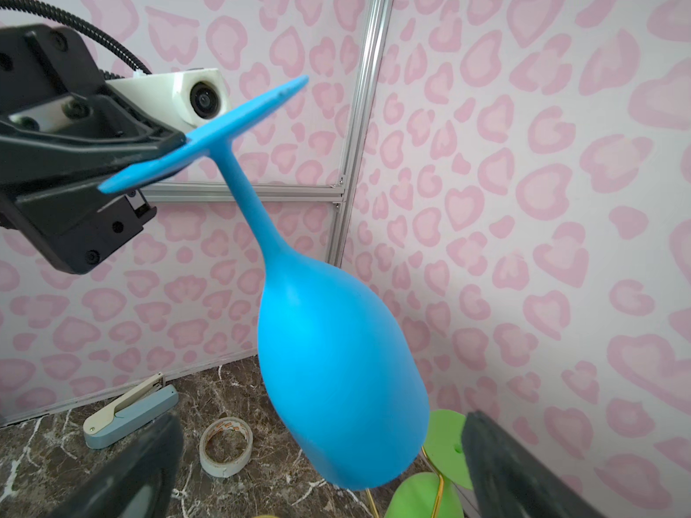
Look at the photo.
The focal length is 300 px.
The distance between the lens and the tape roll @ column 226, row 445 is 52.5 centimeters.
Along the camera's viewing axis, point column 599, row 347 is 41.0 centimeters out.
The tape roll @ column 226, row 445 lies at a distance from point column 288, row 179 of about 52.3 centimeters.
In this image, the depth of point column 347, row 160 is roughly 71.8 centimeters.
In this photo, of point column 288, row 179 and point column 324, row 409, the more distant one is point column 288, row 179.
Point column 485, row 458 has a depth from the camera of 8.8 centimeters.
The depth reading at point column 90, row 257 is 15.0 centimeters.
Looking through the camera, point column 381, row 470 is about 14.2 centimeters away.
